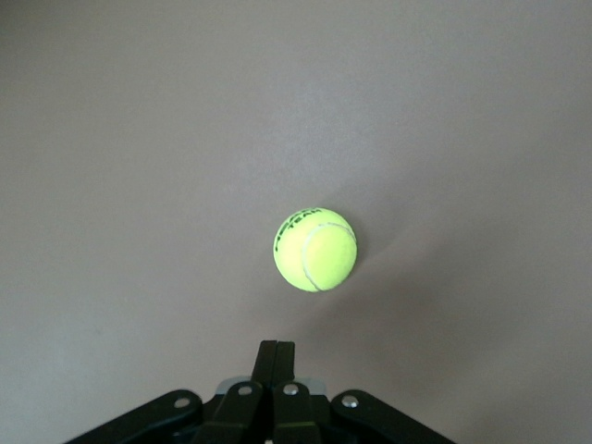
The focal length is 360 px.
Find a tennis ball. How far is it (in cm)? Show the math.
Location: (315, 249)
Edges: (315, 208), (315, 291)
Size in the image = 291 - 208 = 83 px
Actual size ~ 6.4 cm
Distance = focal length * actual size / size in the image = 360 * 6.4 / 83 = 27.8 cm
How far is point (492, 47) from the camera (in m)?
0.286
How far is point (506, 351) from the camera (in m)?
0.305
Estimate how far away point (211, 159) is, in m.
0.321
